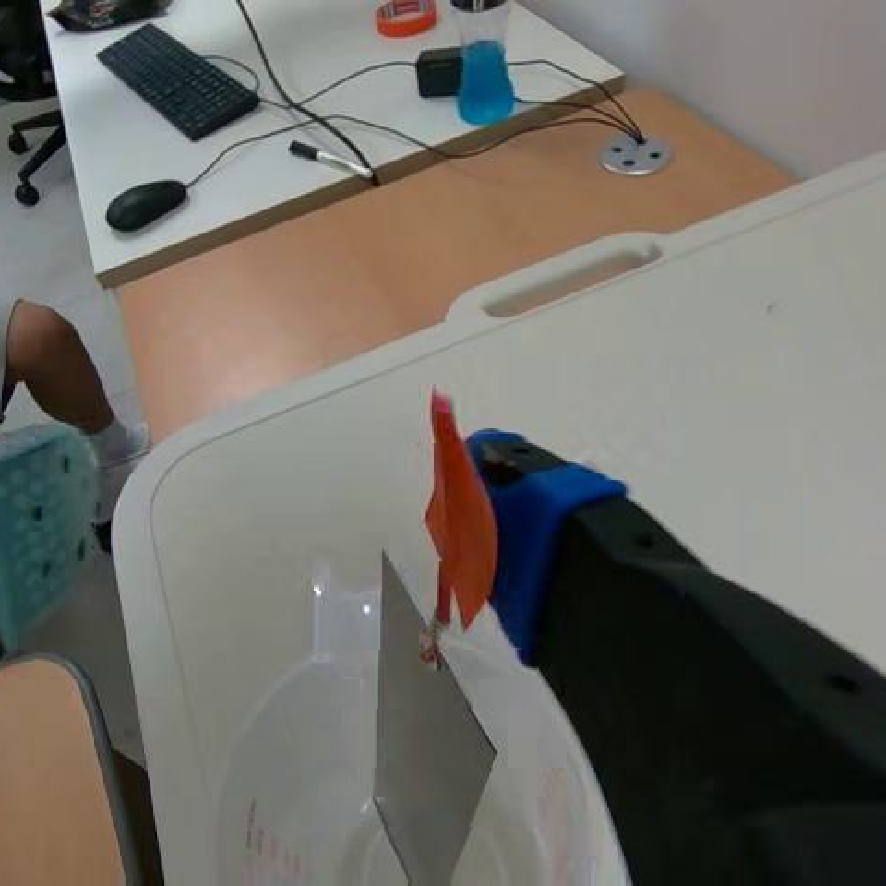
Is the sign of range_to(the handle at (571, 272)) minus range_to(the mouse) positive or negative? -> negative
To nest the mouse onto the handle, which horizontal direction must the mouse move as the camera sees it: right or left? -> right
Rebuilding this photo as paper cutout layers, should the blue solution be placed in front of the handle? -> no
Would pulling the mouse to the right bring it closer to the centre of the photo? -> yes
